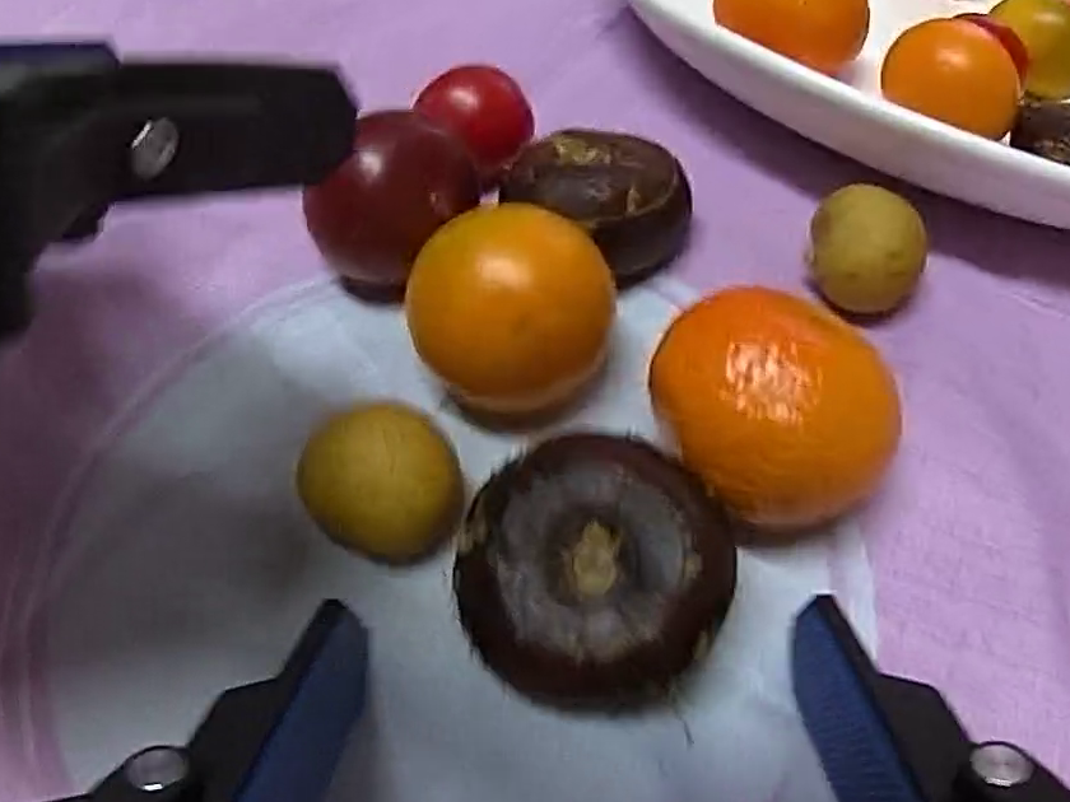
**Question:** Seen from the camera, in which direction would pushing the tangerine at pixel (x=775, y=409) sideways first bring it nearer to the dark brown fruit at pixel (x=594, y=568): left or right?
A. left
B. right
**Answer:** A. left

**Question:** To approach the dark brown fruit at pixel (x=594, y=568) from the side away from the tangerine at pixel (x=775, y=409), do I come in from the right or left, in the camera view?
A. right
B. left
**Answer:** B. left

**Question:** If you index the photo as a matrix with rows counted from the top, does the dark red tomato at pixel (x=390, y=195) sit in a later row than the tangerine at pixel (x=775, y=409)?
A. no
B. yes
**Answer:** A. no

